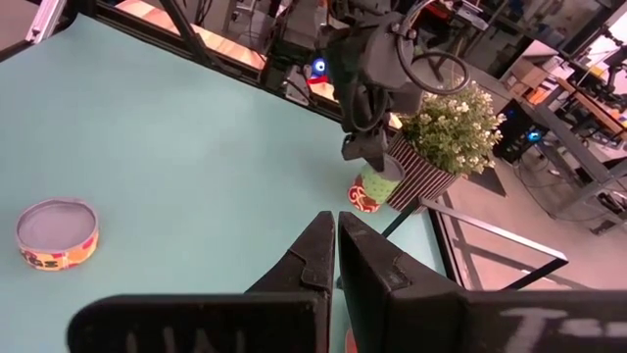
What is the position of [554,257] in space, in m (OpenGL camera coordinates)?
(0.281, -0.095, -0.365)

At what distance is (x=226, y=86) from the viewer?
0.64m

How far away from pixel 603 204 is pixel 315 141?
3.15 metres

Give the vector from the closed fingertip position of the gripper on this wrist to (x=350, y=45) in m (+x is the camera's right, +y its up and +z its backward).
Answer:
(0.034, 0.167, -0.256)

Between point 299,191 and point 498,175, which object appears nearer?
point 299,191

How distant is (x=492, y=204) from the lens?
2355mm

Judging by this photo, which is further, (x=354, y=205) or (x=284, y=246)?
(x=354, y=205)

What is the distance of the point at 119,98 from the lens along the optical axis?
0.49 meters

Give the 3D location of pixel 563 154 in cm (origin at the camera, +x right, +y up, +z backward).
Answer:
(225.5, 18.3, -282.6)

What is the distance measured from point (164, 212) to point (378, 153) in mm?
278

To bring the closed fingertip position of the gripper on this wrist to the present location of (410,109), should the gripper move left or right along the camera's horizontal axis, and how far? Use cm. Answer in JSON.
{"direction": "right", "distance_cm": 12.4}

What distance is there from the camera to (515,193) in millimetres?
2656

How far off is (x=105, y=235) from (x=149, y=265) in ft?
0.19

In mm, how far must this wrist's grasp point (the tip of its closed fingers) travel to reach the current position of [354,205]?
444

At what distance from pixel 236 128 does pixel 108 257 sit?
0.29 m

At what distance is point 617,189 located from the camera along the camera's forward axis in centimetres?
261.8

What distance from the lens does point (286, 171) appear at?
21.13 inches

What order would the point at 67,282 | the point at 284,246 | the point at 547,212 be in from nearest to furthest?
the point at 67,282 → the point at 284,246 → the point at 547,212

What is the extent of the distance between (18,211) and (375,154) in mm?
398

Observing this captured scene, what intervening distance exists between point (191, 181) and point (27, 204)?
0.565ft

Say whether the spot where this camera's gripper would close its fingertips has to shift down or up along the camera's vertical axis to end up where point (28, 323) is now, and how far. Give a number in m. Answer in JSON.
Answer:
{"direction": "down", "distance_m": 0.107}

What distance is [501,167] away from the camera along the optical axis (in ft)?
9.59

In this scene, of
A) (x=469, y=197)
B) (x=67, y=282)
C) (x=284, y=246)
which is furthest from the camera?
(x=469, y=197)

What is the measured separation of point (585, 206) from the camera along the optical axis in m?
2.60

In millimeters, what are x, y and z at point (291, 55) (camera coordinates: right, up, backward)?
(-38, 223, -596)

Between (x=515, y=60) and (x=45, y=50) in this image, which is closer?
(x=45, y=50)

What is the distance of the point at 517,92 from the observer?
12.242 feet
